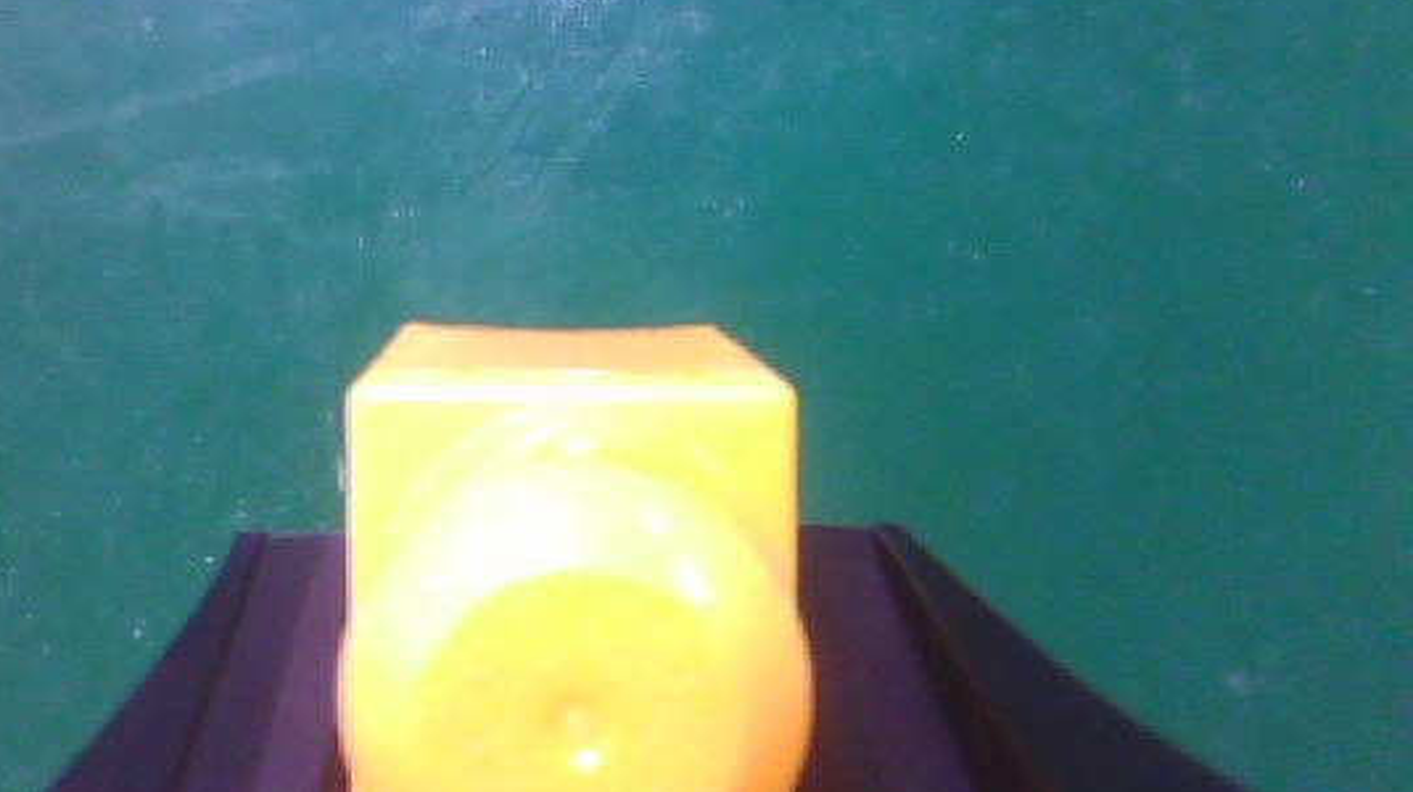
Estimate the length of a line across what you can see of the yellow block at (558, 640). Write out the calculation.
Actual size ≈ 2.8 cm
Endpoints: (347, 640), (804, 640)
Apparent size = 804 - 347 = 457 px
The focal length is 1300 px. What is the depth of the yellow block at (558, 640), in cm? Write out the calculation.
Distance from the camera = focal length * actual size / apparent size = 1300 * 2.8 / 457 = 8.0 cm
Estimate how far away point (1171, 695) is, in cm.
23.0
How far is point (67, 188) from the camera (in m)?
0.230
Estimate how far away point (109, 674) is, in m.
0.225
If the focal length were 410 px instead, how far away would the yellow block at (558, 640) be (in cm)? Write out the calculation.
Distance from the camera = focal length * actual size / apparent size = 410 * 2.8 / 457 = 2.5 cm
